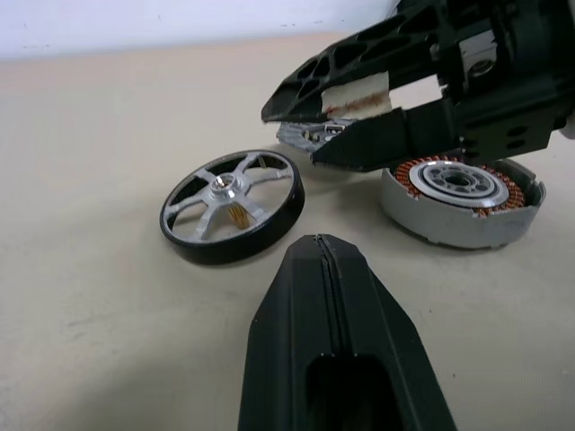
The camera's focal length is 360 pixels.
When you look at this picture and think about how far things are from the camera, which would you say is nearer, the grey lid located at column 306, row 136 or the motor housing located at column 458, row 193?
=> the motor housing
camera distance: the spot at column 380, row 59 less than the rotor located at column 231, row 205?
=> yes
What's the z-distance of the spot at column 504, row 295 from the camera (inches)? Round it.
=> 7 in
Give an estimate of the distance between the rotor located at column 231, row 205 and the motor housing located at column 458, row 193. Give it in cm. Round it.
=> 13 cm
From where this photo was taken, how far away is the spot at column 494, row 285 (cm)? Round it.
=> 17 cm
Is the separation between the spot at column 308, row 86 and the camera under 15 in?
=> yes
